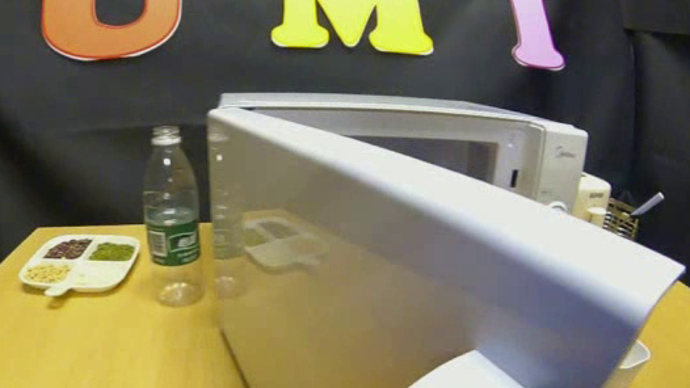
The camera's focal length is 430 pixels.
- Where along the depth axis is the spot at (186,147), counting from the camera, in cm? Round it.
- Somewhere near 72 centimeters.
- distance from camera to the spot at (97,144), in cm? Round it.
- Around 65 centimeters.
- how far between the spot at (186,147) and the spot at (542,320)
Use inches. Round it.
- approx 28 inches
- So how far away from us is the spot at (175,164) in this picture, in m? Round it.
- 0.41 meters, roughly.
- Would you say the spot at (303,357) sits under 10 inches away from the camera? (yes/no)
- Yes
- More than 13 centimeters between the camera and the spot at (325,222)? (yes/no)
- Yes
